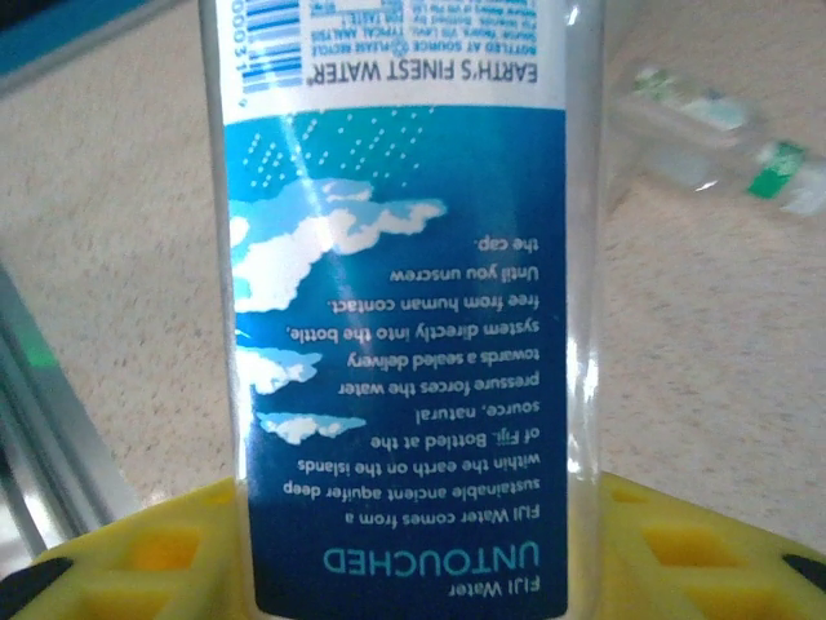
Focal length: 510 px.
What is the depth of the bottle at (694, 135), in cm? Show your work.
Physical size: about 12.1 cm
Edges: (610, 129), (795, 143)
Apparent size = sqrt((795 - 610)^2 + (143 - 129)^2) = 186 px
Depth = focal length * physical size / apparent size = 510 * 12.1 / 186 = 33.2 cm
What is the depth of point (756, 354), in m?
0.332
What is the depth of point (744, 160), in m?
0.341
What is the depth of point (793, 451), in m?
0.307
